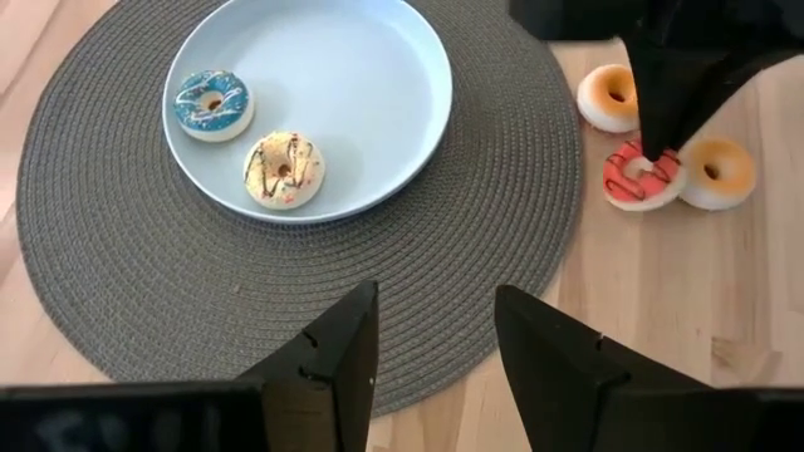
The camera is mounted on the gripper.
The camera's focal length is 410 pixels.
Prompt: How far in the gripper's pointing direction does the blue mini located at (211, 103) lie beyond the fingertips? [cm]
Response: 18 centimetres.

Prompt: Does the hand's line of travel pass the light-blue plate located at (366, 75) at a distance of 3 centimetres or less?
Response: No.

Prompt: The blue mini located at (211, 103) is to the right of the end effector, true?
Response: No.

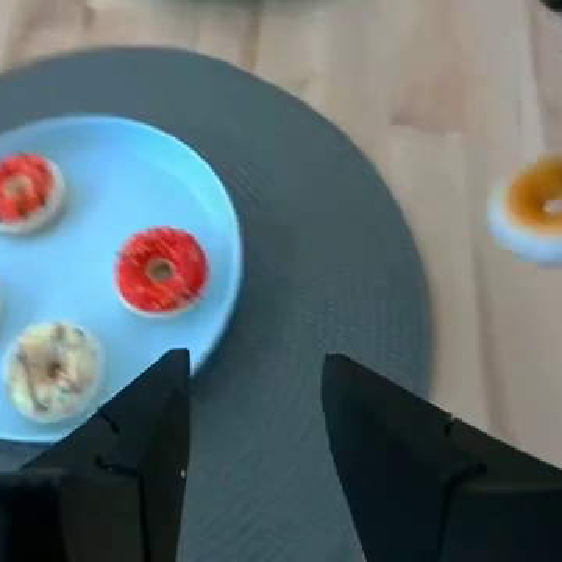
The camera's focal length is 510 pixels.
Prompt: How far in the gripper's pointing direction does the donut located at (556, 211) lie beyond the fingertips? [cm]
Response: 7 centimetres.

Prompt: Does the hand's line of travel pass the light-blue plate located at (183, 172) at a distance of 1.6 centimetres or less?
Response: No.

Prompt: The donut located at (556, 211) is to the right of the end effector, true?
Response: Yes.

